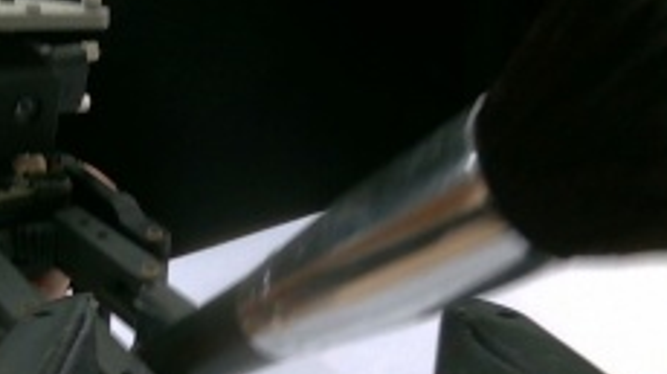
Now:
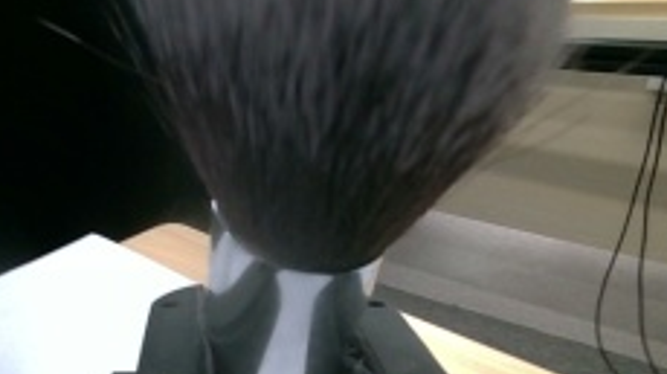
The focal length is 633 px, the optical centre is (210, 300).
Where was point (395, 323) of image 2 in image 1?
on the gripper
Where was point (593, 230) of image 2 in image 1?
out of view
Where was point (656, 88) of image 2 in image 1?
out of view
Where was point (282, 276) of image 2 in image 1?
moved
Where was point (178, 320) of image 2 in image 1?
on the gripper
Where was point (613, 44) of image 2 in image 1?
out of view
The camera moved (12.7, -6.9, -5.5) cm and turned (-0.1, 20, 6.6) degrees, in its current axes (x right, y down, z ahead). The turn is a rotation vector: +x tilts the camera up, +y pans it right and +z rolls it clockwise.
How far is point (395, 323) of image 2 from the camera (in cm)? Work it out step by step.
Same point in image 1: it moves with the camera, so can't triangulate
Estimated depth: about 9.3 cm
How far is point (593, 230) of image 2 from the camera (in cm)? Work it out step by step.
Same point in image 1: out of view, so can't triangulate
Estimated depth: about 132.6 cm
